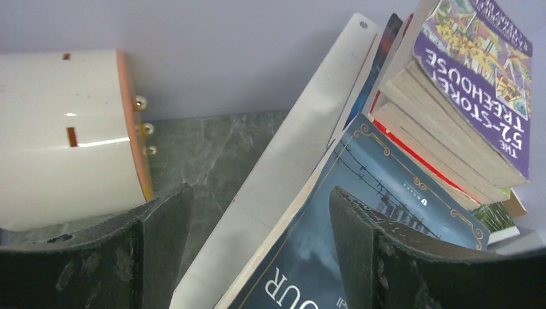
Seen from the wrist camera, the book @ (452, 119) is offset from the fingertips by thirteen centimetres to the right.
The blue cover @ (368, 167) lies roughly nine centimetres from the fingertips.
